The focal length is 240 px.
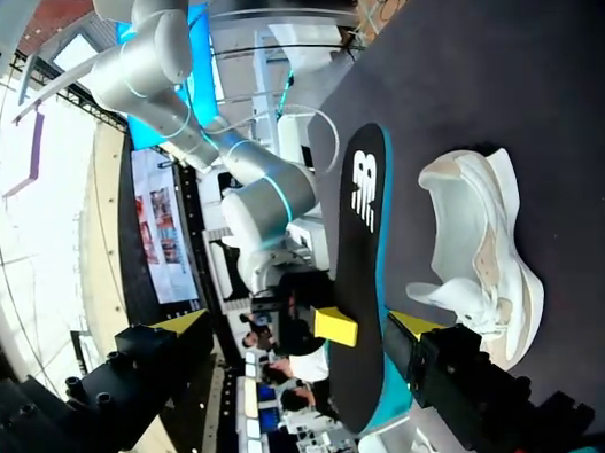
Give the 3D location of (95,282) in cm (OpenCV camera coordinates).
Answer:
(-510.9, 141.8, 427.7)

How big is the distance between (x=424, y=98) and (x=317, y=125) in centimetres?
59.6

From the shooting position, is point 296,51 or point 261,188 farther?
point 296,51

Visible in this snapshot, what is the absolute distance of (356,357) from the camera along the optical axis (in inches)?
6.64

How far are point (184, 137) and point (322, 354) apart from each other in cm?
146.4

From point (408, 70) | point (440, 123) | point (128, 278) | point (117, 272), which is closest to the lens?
point (440, 123)

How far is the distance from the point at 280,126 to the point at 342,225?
5.306 feet

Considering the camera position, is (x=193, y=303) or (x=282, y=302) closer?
(x=282, y=302)

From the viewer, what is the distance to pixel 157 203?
21.458 feet

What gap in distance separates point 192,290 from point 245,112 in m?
5.606

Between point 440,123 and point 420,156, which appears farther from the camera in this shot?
point 420,156

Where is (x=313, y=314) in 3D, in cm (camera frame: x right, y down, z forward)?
(1.0, 7.8, 20.5)

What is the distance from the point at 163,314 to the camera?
6.663 m

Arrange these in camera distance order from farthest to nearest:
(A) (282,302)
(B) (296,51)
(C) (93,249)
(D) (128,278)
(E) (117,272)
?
1. (D) (128,278)
2. (E) (117,272)
3. (C) (93,249)
4. (B) (296,51)
5. (A) (282,302)

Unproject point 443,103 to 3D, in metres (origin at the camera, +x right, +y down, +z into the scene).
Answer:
(0.215, -0.186, 0.289)

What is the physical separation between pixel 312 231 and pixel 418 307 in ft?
7.339

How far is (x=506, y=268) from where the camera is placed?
17.6 centimetres

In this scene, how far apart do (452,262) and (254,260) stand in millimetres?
291

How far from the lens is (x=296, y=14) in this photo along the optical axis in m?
1.284

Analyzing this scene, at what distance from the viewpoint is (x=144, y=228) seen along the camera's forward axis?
639.1 cm

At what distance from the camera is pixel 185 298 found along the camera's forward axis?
7001mm

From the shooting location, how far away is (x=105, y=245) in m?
4.355

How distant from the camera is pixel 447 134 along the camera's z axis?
305 millimetres
